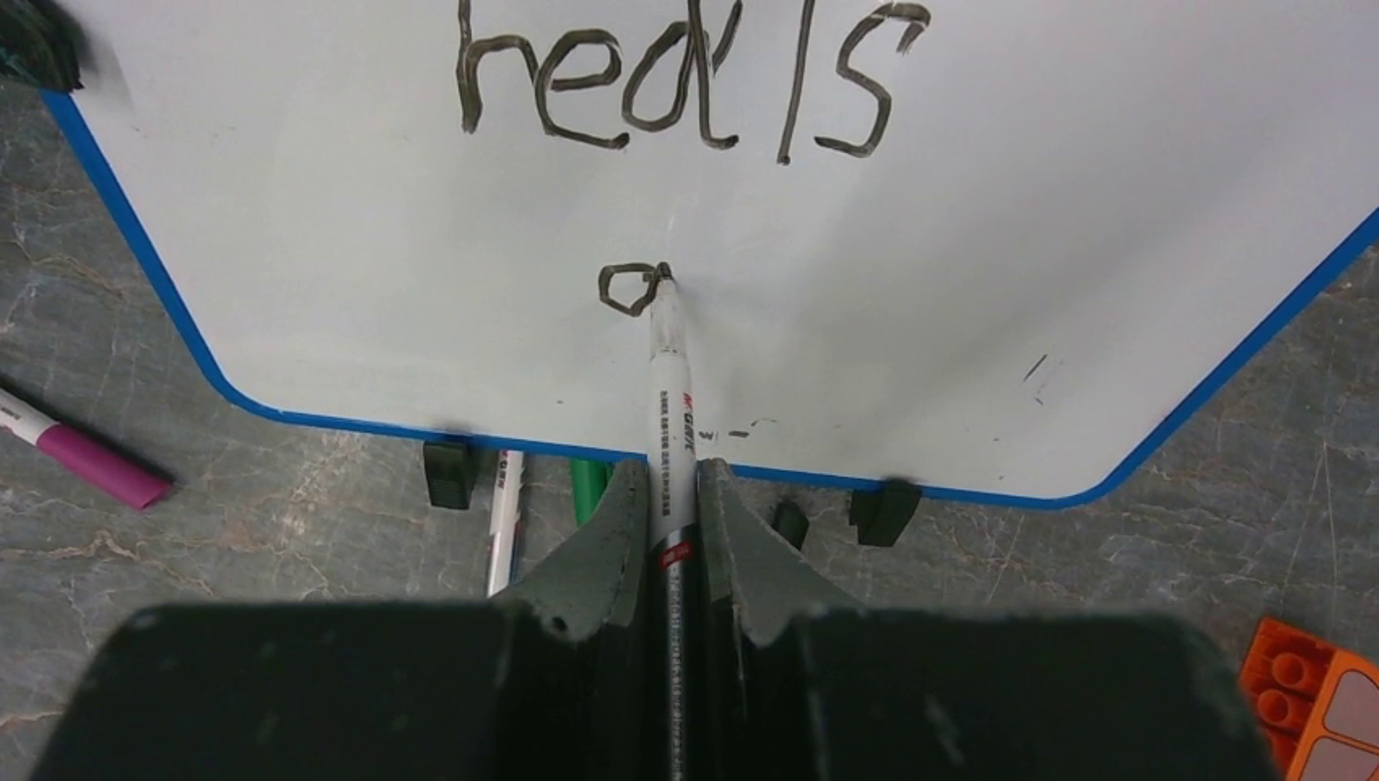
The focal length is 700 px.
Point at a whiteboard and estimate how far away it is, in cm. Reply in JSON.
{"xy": [989, 275], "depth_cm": 17.4}
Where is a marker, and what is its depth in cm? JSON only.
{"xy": [103, 467], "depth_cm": 23.8}
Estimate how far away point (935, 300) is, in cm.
18.1
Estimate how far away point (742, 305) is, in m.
0.185
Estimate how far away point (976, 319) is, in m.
0.186
